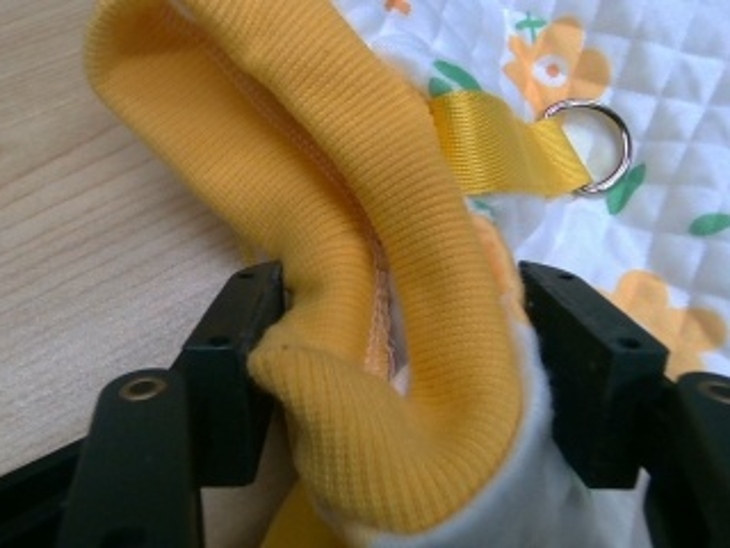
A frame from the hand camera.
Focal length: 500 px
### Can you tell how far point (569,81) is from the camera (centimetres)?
12.7

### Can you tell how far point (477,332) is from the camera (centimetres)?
7.4

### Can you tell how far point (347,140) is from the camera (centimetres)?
7.6

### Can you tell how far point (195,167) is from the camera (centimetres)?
9.7

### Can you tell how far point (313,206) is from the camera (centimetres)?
8.7

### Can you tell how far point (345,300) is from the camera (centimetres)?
8.2

